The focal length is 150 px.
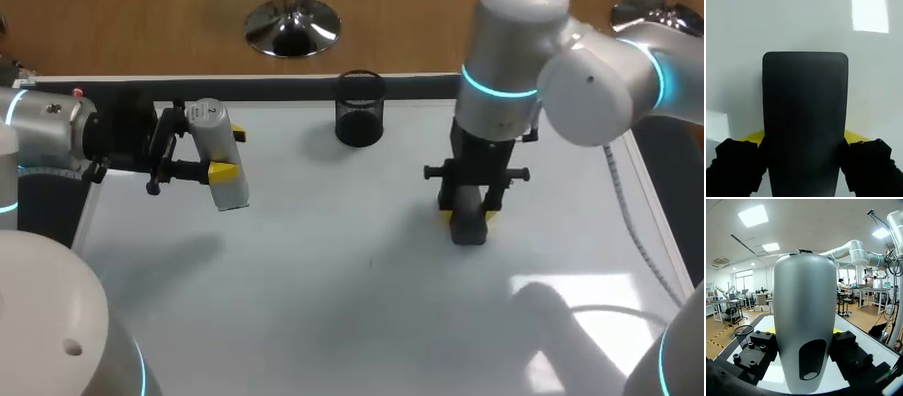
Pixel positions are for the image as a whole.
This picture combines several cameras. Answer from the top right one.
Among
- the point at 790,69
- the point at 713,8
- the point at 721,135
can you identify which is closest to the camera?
the point at 790,69

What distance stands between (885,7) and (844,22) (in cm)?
4.3

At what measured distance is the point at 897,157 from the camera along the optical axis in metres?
0.128

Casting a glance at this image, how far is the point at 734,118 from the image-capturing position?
0.408 feet

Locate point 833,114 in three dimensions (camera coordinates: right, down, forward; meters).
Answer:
(0.017, 0.009, 0.083)

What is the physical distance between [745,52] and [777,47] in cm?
2.7

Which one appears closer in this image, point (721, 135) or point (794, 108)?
point (794, 108)

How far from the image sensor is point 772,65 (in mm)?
78

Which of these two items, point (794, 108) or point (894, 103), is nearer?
point (794, 108)

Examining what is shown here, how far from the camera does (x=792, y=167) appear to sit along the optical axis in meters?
0.090

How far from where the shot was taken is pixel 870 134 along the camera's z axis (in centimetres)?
12.2

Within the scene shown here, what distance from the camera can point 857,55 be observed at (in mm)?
107

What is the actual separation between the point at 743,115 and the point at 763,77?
0.060m

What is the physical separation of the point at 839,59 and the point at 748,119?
0.298 feet

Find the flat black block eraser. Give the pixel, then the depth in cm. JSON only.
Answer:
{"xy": [805, 125], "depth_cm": 8.4}

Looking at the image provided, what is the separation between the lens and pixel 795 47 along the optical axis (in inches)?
4.24

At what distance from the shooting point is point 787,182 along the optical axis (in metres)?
0.092

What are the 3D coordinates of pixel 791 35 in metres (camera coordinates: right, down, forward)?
(-0.009, -0.048, 0.106)
